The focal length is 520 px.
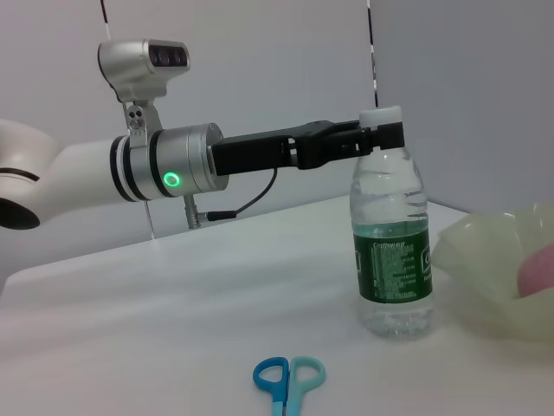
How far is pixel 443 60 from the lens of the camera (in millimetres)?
704

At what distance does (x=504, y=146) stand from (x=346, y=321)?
32.1 centimetres

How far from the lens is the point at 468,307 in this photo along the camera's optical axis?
454 millimetres

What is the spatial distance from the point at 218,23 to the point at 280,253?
368 millimetres

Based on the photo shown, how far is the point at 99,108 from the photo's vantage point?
2.476ft

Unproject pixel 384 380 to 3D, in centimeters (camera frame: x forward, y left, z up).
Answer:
(36.5, -7.0, -11.9)

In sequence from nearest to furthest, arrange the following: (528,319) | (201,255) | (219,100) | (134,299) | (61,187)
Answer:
(528,319) < (61,187) < (134,299) < (201,255) < (219,100)

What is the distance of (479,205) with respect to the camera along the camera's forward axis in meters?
0.69

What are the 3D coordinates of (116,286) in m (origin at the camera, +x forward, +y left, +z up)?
(0.611, 0.193, -0.090)

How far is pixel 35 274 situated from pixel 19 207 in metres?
0.28

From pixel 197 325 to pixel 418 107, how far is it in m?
0.48

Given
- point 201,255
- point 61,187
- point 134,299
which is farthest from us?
point 201,255

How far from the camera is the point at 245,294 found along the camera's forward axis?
1.776 ft

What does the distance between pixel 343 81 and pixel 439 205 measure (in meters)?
0.27

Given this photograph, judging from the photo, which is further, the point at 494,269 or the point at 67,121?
the point at 67,121

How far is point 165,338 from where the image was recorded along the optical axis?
1.545ft

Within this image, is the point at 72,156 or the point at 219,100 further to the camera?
the point at 219,100

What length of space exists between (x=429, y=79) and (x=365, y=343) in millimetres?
456

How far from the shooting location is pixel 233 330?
1.533ft

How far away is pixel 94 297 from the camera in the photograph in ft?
1.93

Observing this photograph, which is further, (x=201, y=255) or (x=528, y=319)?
(x=201, y=255)

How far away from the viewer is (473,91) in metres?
0.66

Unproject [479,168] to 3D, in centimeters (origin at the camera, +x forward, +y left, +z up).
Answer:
(68.1, -25.3, 5.2)
